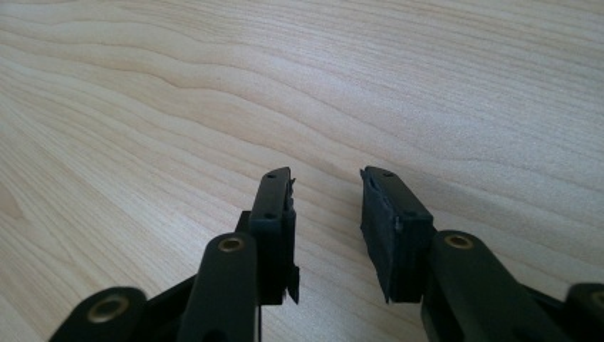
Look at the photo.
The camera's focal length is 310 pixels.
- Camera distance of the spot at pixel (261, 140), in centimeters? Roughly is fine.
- 14 cm.
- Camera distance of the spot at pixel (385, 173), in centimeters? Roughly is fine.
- 9 cm.
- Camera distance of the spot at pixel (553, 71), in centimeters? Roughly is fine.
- 11 cm.
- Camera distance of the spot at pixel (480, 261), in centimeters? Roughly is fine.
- 6 cm.
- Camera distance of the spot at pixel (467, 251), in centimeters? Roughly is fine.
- 7 cm.
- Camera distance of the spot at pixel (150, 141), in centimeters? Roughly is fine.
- 16 cm.
